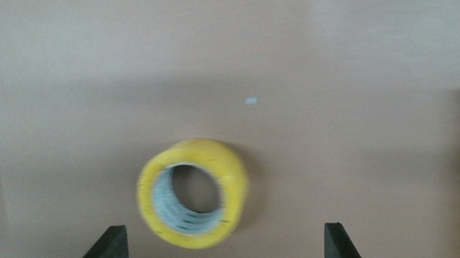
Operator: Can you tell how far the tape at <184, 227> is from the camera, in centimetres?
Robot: 36.1 centimetres
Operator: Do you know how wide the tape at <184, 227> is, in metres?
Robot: 0.110 metres
